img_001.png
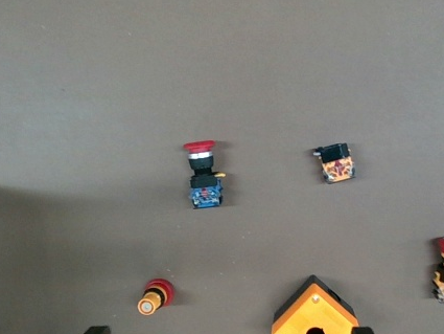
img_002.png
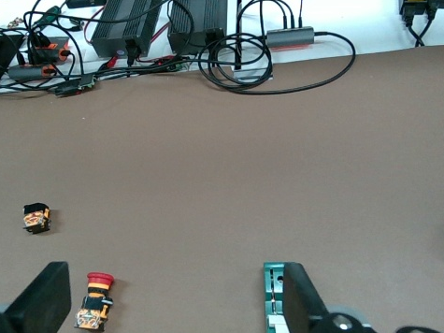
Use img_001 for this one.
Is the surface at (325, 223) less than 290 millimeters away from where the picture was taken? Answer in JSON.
{"answer": false}
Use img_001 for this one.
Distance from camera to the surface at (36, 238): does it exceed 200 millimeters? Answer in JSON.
{"answer": true}
